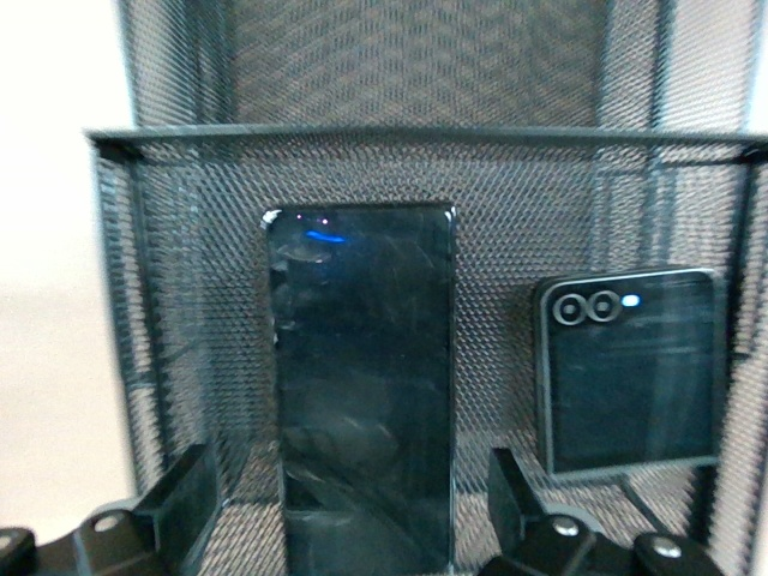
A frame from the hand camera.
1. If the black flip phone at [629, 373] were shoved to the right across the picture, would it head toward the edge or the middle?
The edge
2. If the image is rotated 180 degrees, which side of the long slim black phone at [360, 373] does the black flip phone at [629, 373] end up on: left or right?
Left
